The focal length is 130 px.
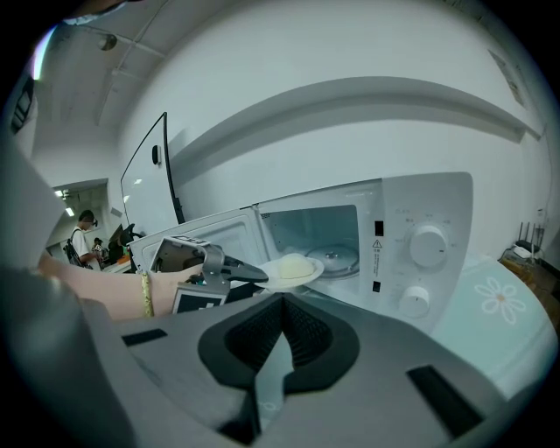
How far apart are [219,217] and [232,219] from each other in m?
0.036

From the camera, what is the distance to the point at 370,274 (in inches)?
7.49

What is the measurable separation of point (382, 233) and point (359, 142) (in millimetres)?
592

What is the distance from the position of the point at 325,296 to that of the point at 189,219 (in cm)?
116.1

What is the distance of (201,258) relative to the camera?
193 mm

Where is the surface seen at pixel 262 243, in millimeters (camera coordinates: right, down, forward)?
(-63, 57, 408)

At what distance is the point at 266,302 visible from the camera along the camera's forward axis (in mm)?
89

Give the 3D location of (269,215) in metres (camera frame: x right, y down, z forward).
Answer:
(-0.041, -0.031, 0.412)

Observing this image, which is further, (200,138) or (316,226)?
(200,138)

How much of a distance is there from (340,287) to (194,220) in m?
0.383

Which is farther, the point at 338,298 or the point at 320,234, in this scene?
the point at 320,234

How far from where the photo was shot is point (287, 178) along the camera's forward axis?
674mm

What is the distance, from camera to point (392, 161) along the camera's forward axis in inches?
19.29

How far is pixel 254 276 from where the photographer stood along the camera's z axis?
8.94 inches

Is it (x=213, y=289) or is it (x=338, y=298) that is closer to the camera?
(x=213, y=289)

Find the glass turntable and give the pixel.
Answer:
[339, 255]

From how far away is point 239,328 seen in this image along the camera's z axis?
0.060 meters

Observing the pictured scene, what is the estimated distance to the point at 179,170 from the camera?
0.904 metres
